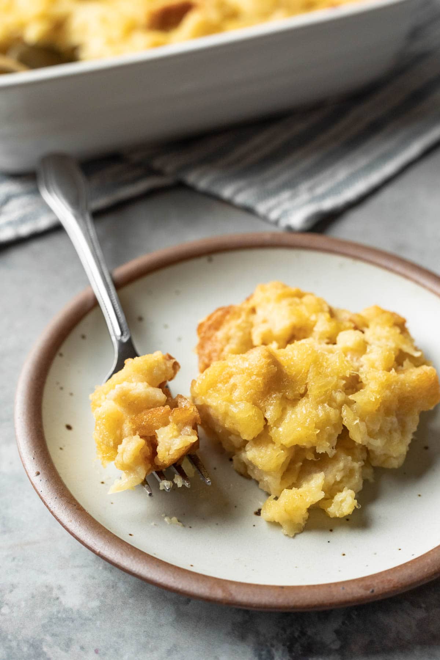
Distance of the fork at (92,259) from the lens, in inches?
17.3 in
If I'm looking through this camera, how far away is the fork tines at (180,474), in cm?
36.7 cm
